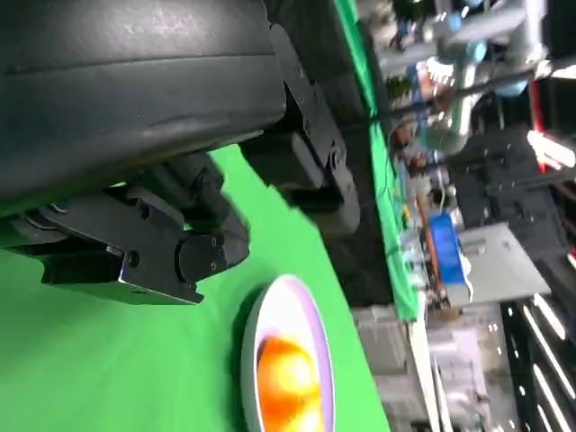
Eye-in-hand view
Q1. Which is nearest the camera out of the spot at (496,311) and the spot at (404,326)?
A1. The spot at (404,326)

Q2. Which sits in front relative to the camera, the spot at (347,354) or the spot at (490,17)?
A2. The spot at (347,354)

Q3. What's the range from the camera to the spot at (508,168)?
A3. ~2.3 meters

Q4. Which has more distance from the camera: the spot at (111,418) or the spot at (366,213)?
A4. The spot at (366,213)

